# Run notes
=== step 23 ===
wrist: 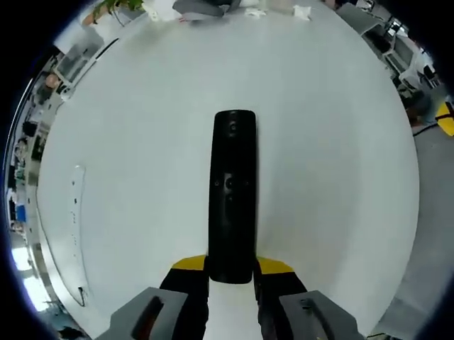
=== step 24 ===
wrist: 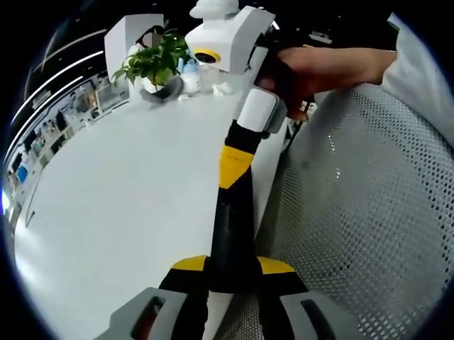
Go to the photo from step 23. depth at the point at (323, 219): 120 millimetres
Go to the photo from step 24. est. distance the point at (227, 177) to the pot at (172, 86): 566 millimetres
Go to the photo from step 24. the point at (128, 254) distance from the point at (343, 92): 300 millimetres
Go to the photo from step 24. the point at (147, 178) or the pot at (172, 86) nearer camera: the point at (147, 178)
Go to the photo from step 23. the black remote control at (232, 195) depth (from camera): 111 millimetres
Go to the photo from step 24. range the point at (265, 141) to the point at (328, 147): 132 millimetres
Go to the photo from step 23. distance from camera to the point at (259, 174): 128 millimetres
